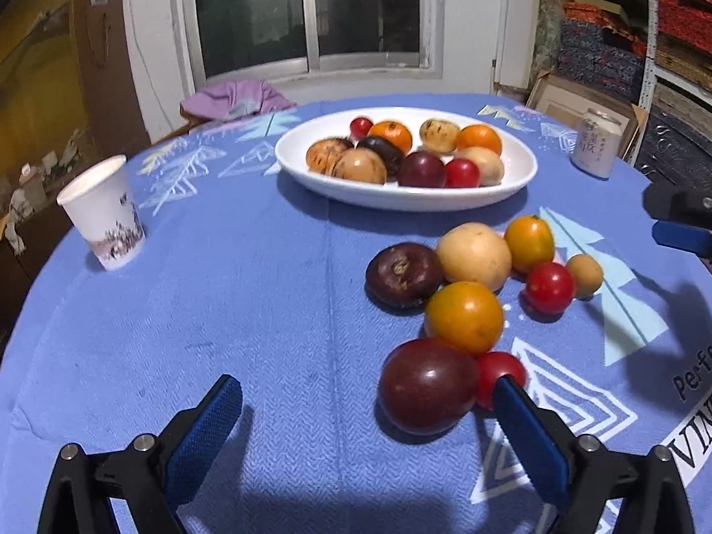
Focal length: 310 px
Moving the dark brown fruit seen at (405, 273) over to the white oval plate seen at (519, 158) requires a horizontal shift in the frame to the right.
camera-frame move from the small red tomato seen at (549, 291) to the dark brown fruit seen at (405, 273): 80mm left, 9mm up and 14mm forward
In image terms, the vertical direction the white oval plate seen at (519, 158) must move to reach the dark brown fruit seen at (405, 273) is down.
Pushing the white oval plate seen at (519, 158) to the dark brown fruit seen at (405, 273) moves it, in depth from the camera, closer
